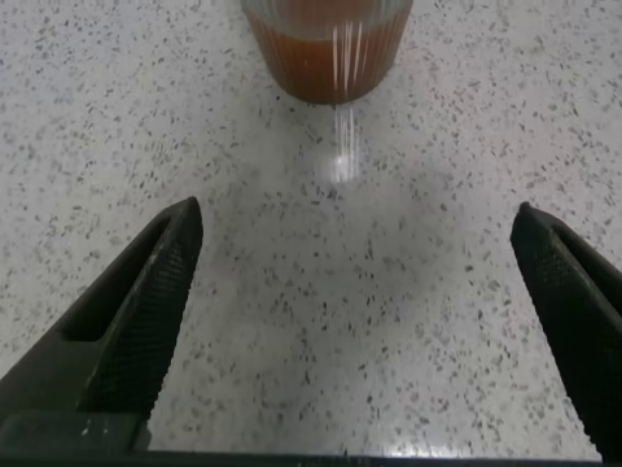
For this image, determine the depth of the spot at (191, 441). (in cm) Answer in a sentence.
Answer:
The spot at (191, 441) sits about 19.1 cm away.
Camera distance of the spot at (481, 206)? (in cm) Answer in a sentence.
Answer:
It's 20.2 cm away.
Point to the cup, then give the depth in cm.
Answer:
(328, 46), 16.0 cm
